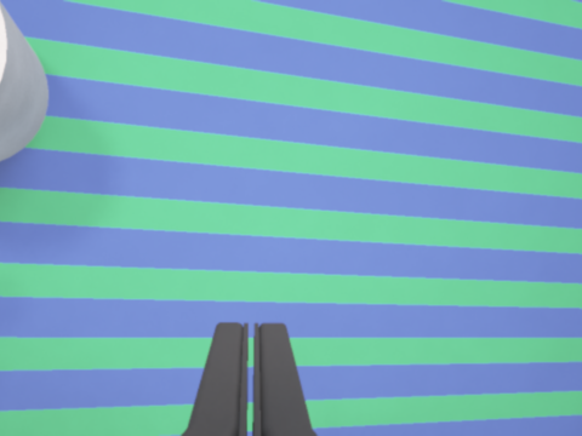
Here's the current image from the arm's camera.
Tell me if the spot at (24, 271) is farther away than the spot at (477, 360). -> no
Camera-wise, the spot at (129, 331) or the spot at (460, 222), which is closer? Answer in a sentence. -> The spot at (129, 331) is the nearer one.
Depth of the spot at (530, 260) from the viewer? I need it in cm. Round it. Tell me briefly. -> 33 centimeters or so.
what is distance of the spot at (418, 384) to the camera
I need it in cm. Round it. Answer in a sentence. -> I'd estimate 31 centimeters.
Guess how far the spot at (464, 328) is from the lens. I need it in cm. Round it. Tell me briefly. -> 32 centimeters from the camera.
